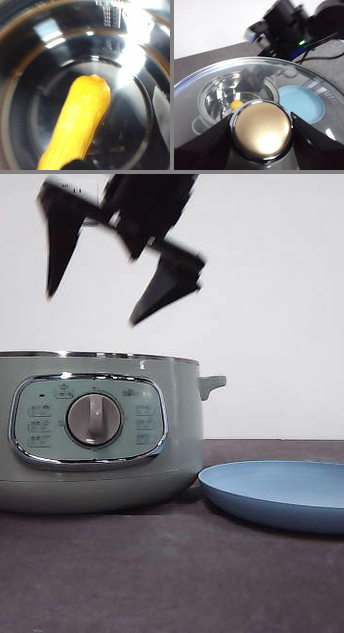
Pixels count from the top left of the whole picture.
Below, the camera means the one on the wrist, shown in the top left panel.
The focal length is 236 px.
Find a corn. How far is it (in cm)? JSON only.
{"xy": [77, 124], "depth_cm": 21.0}
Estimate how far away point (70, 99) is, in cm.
22.3
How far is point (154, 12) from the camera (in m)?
0.18
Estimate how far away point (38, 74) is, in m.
0.26
